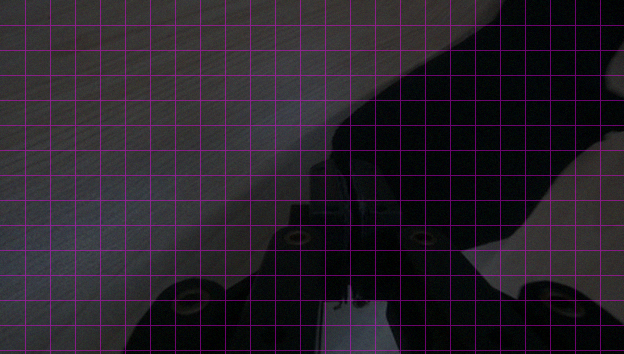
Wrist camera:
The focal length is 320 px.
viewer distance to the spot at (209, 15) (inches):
6.3
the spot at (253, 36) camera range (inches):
6.4
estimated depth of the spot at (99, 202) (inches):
4.7
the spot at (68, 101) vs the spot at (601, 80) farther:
spot at (601, 80)
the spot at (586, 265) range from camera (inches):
6.2
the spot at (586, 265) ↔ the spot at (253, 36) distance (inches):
8.0
